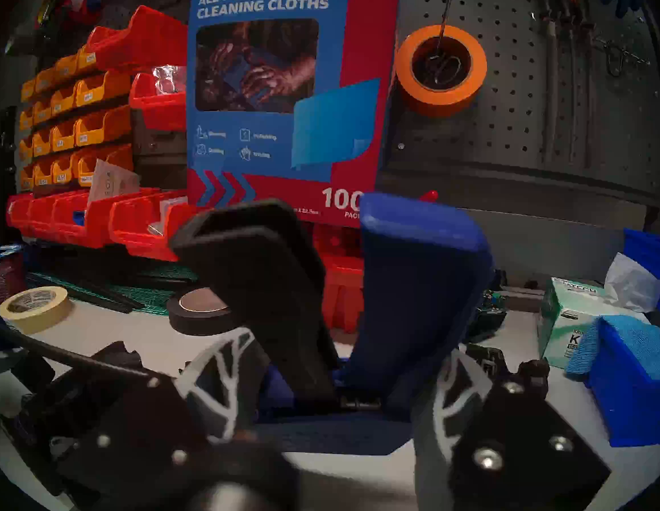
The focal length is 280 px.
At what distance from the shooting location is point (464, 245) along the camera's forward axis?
2.15 inches

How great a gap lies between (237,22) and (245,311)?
0.250 metres

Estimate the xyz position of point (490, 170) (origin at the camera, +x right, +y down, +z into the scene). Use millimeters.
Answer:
(231, -123, 376)

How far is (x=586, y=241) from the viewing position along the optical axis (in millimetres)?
336

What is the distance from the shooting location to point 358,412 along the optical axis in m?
0.105

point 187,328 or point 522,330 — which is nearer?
point 187,328

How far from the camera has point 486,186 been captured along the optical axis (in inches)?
15.32

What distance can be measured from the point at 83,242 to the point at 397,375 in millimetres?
475

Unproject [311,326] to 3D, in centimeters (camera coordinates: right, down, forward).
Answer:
(-0.5, 1.9, 7.5)

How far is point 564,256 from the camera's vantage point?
0.351m

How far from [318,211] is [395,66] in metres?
0.231

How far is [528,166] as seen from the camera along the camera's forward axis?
1.177 feet

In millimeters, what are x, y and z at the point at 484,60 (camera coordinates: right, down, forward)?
(190, -241, 298)

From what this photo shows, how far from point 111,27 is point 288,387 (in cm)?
77.6

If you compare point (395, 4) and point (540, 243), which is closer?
point (395, 4)

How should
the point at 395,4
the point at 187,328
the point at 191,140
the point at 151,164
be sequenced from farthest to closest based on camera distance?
the point at 151,164, the point at 187,328, the point at 191,140, the point at 395,4

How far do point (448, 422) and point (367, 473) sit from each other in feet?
0.493

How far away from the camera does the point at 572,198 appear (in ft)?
1.199

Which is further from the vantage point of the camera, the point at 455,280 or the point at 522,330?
the point at 522,330

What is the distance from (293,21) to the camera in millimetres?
193

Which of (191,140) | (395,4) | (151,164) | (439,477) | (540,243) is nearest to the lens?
(439,477)

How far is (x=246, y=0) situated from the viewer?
0.191 meters

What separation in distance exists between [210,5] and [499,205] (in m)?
0.432
